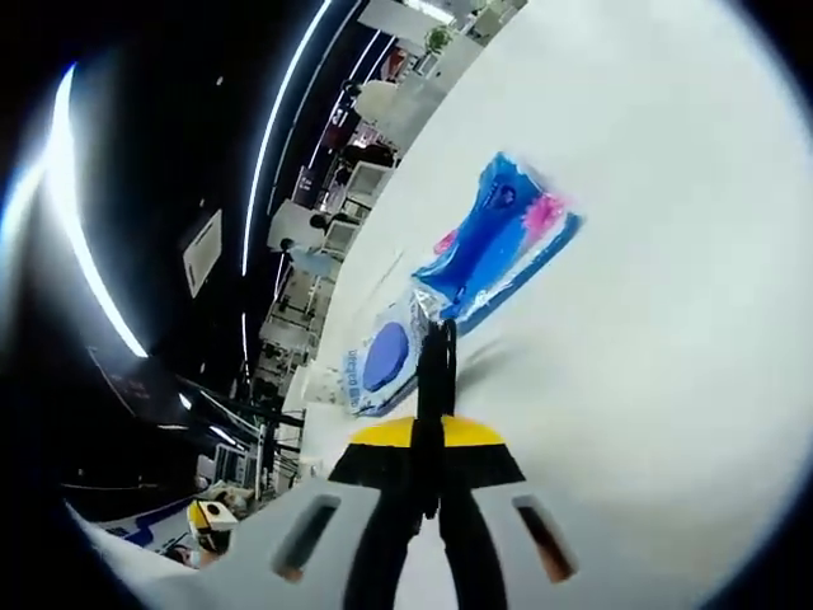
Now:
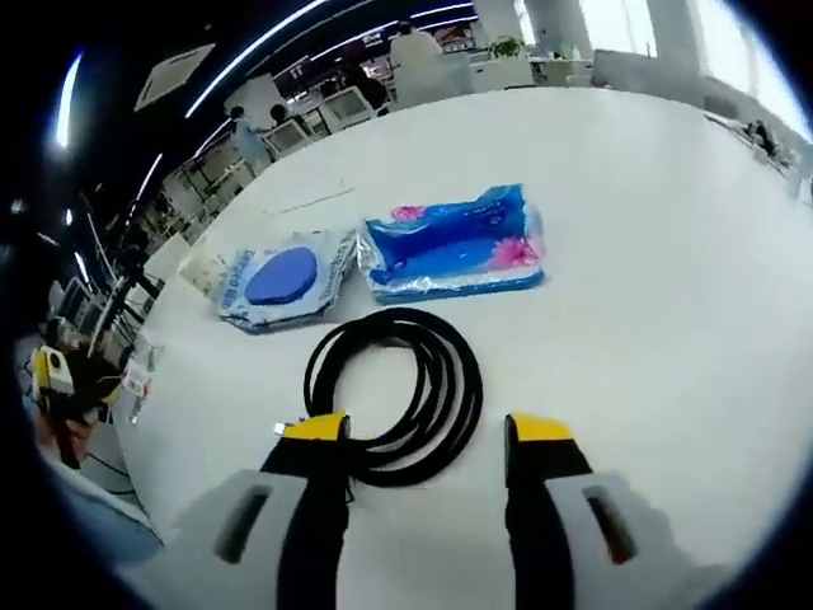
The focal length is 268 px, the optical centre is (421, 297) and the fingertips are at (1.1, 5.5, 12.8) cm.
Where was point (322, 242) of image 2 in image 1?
[398, 310]
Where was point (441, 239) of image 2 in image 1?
[480, 246]
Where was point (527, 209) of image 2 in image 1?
[522, 169]
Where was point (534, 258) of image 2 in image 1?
[560, 207]
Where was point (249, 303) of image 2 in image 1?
[369, 392]
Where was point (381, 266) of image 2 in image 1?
[447, 303]
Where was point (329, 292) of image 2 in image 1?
[416, 350]
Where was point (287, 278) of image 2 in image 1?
[388, 355]
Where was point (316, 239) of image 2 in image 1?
[394, 310]
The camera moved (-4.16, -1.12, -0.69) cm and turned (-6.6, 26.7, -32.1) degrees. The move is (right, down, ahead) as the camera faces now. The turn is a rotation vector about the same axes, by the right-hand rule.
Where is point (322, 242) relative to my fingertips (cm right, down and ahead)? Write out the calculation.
Match in image 1: (398, 310)
Lens distortion: too large to triangulate
Depth by eye ≈ 26.7 cm
Right of the camera ≈ -10.6 cm
Down from the camera ≈ -5.9 cm
Offset = (right, down, depth) - fingertips = (-10.6, -5.9, 26.7) - (1.1, 5.5, 12.8) = (-11.7, -11.4, 13.9) cm
Between the fingers? no
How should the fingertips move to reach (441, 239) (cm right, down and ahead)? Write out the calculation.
Match in image 1: (480, 246)
Lens distortion: small
Without the rotation = (480, 246) rotated by (6.6, -26.7, 32.1) degrees = (387, 221)
Shift in x = 387 - 441 = -54 px
Pixels from centre = 387 - 421 = -34 px
Depth = (focal length * move right - pixels from centre * move ahead) / shift = (268 * (-4.16) - (-34) * (-0.69)) / (-54) = (-1114.88 - 23.46) / (-54) = -1138.34 / (-54) = 21.1 cm
Right of the camera = (x - centre x) * depth / focal length = (441 - 421) * 21.1 / 268 = 1.6 cm
Down from the camera = (y - centre y) * depth / focal length = (239 - 297) * 21.1 / 268 = -4.6 cm
Offset = (right, down, depth) - fingertips = (1.6, -4.6, 21.1) - (1.1, 5.5, 12.8) = (0.5, -10.1, 8.3) cm
Between the fingers? no
